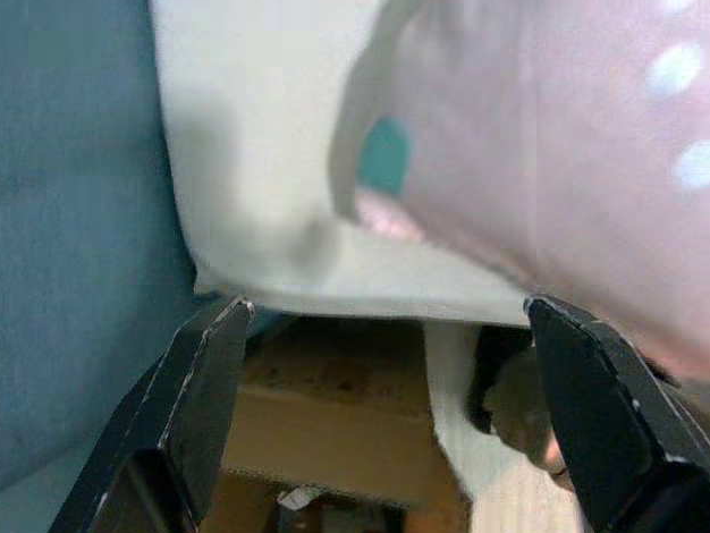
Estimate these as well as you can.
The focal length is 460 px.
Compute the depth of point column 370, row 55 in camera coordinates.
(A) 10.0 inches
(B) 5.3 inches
A
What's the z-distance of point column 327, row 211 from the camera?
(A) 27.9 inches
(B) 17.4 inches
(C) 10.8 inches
C
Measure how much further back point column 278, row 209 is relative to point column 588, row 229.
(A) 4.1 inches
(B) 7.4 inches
A
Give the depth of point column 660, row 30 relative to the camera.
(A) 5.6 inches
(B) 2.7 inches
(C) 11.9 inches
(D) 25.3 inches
A
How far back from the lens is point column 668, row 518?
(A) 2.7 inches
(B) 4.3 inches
A
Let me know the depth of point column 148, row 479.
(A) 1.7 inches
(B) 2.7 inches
B
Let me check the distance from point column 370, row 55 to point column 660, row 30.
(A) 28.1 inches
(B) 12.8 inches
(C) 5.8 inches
C
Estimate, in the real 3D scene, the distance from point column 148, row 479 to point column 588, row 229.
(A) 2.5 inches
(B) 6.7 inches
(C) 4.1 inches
B
